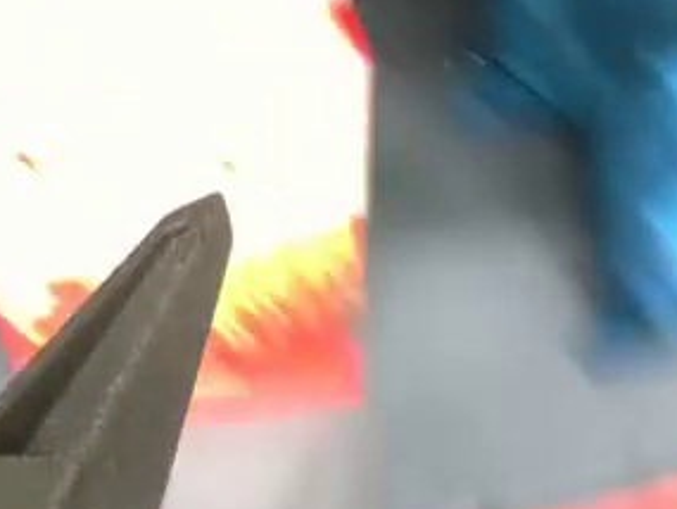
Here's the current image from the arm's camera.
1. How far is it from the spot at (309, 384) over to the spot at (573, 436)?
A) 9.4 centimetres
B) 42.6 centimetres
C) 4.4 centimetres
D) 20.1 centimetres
A
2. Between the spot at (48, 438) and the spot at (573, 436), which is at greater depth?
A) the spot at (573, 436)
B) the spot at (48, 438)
A
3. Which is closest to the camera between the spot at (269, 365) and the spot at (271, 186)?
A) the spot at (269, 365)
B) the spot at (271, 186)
B
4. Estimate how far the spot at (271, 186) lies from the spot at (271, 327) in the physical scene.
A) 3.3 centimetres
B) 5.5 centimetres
B
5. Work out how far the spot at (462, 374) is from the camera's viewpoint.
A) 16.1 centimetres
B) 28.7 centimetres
B
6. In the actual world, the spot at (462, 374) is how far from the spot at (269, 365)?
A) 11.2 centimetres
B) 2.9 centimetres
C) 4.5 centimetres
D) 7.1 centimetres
D
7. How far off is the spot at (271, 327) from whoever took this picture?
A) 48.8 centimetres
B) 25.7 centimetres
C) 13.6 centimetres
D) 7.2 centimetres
B
